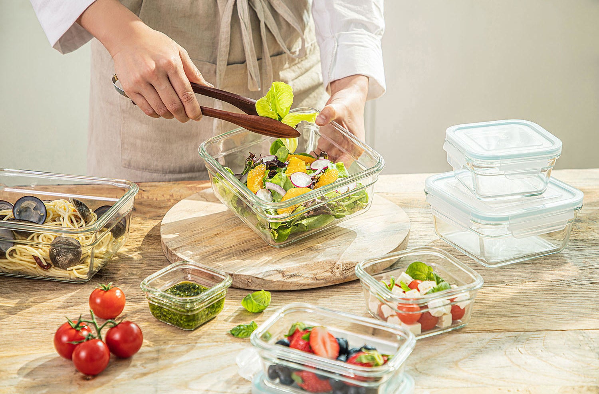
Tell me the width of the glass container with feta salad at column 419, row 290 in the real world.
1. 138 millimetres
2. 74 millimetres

1

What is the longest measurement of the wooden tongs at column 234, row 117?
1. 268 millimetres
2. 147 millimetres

1

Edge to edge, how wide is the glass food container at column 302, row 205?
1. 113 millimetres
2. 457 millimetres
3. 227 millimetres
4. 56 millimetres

3

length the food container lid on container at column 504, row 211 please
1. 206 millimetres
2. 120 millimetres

1

